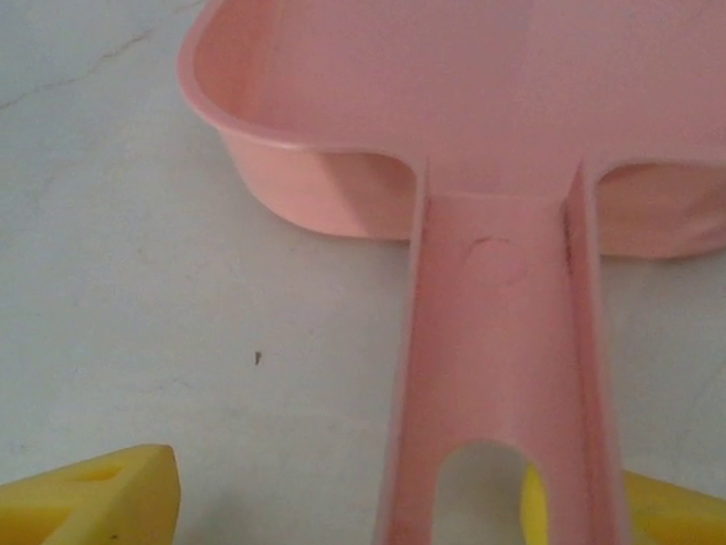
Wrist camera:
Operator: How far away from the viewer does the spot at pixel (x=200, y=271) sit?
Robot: 12.6 cm
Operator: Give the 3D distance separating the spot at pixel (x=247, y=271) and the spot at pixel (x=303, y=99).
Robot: 5.4 cm
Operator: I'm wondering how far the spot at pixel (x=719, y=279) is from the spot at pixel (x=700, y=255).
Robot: 0.6 cm
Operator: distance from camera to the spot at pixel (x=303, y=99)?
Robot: 15.1 cm
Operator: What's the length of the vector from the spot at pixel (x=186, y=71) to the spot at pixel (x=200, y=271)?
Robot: 4.3 cm
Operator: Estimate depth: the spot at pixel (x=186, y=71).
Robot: 11.8 cm
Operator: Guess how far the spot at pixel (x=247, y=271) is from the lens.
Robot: 12.5 cm
